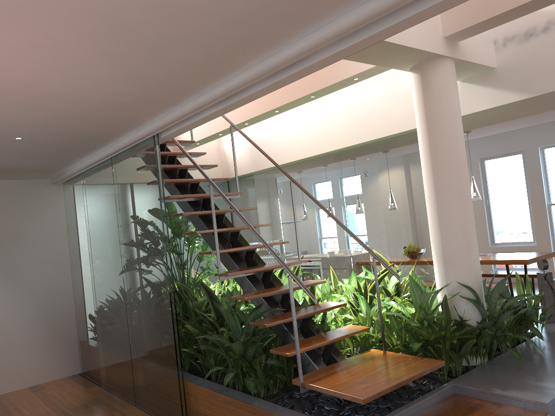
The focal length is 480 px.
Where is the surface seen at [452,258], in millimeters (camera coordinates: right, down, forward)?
(1263, 366, 3474)

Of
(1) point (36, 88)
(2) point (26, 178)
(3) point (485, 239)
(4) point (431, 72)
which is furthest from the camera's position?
(3) point (485, 239)

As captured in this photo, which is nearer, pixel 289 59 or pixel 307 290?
pixel 289 59

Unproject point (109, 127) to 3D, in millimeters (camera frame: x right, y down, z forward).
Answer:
(-1241, -594, 3545)

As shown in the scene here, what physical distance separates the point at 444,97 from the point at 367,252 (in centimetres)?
226

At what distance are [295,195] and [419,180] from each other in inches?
74.0

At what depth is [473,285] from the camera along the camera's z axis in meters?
3.46

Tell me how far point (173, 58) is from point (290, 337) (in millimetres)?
2022

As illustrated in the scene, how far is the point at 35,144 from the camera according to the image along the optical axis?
3.82 metres

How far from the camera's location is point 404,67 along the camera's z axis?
3.66 meters

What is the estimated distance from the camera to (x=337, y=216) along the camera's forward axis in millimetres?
5662

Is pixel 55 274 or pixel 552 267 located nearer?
pixel 55 274

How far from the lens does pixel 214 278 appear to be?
7.12 meters

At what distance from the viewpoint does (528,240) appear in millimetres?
8529

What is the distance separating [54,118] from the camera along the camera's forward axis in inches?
124

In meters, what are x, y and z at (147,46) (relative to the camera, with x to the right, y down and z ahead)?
(-0.58, -0.72, 2.15)

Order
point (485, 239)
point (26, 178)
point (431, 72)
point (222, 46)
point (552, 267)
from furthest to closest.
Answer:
point (485, 239) > point (552, 267) > point (26, 178) > point (431, 72) > point (222, 46)

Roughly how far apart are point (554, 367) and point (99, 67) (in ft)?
10.7

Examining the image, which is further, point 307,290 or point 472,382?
point 472,382

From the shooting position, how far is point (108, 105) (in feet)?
9.81

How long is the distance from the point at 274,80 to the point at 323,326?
188 cm

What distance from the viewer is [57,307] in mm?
5659

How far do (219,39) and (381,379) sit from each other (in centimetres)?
206
